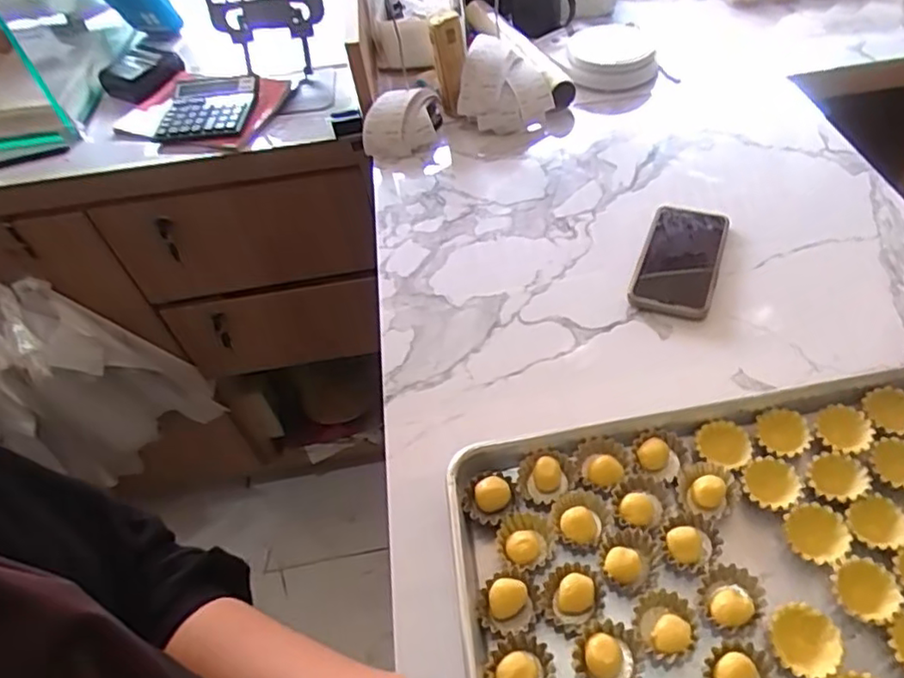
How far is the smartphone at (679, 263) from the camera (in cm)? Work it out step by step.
Edges: (690, 209), (666, 314)
Real size across the view ≈ 11.4 cm
Size in the image = √((690 - 666)² + (314 - 209)²) = 108 px
Focal length ≈ 630 px
Depth = focal length · real size / size in the image = 630 · 11.4 / 108 = 66.5 cm
